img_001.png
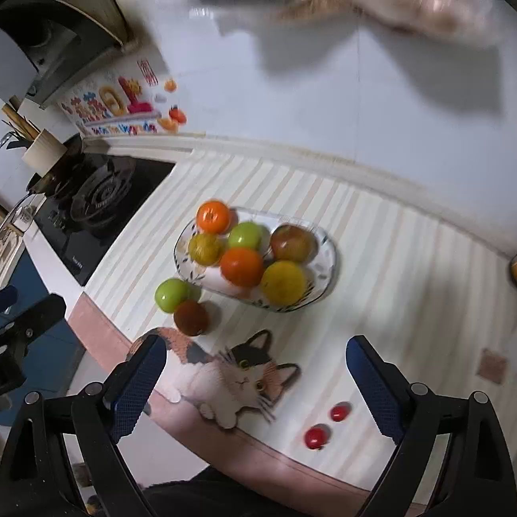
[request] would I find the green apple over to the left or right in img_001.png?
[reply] left
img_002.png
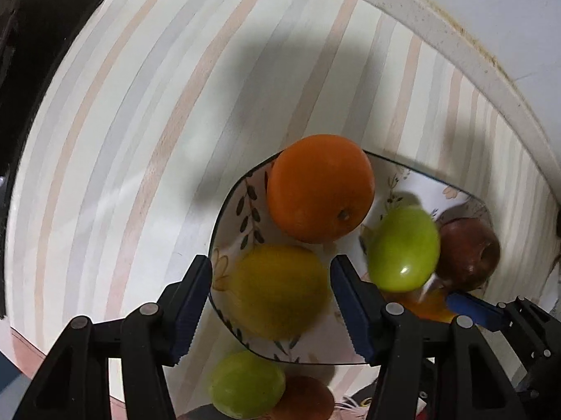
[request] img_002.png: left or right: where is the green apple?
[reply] right
